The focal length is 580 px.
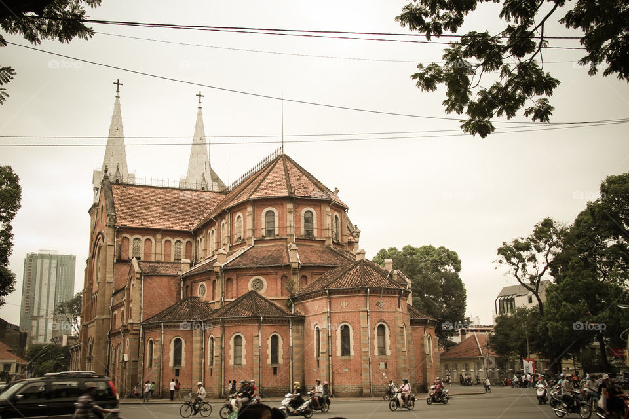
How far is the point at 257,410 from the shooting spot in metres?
6.87

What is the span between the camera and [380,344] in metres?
35.8

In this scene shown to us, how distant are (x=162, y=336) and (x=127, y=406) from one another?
8301mm

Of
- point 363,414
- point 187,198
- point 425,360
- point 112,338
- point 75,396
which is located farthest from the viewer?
point 187,198

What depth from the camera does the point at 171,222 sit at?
5738cm

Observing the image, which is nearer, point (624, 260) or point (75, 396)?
point (75, 396)

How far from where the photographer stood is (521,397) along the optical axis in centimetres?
3394

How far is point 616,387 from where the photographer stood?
720 inches

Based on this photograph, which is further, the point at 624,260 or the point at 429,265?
the point at 429,265

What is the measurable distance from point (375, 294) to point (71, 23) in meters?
27.4

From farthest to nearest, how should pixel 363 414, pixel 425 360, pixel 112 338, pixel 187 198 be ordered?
pixel 187 198 → pixel 112 338 → pixel 425 360 → pixel 363 414

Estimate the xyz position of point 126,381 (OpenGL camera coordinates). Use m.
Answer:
(-14.00, -12.83, -43.22)

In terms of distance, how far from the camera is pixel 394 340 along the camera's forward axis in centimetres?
3581

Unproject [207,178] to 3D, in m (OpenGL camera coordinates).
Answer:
(-13.35, 3.88, -72.19)

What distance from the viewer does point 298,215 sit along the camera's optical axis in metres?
45.3

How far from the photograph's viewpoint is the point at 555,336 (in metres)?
45.3

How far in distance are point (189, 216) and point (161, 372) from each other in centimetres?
2127

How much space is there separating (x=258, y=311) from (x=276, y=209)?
990cm

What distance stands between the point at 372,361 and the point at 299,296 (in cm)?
714

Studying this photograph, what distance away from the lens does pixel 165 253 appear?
55969mm

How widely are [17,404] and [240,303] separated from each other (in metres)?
22.0

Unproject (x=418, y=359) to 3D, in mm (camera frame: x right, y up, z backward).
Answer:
(7662, -11045, -42750)

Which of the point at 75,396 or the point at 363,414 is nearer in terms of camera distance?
the point at 75,396
